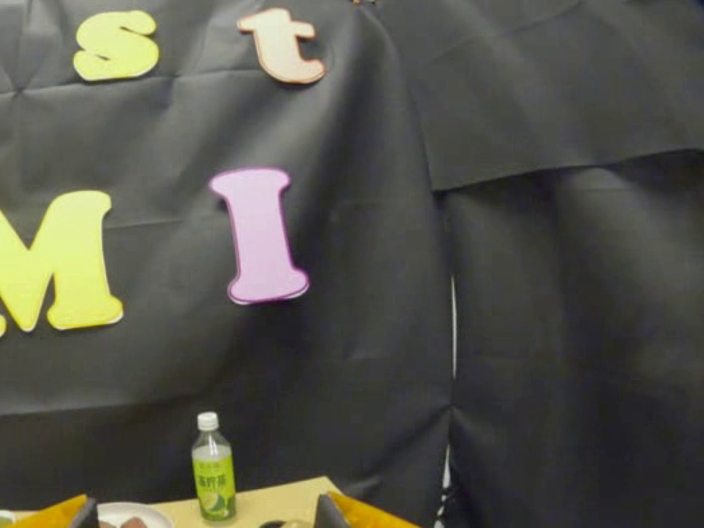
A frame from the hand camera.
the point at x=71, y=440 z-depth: 629 millimeters
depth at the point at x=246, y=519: 551 millimeters
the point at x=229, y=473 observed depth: 553 millimeters
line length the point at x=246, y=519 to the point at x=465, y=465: 620 millimeters
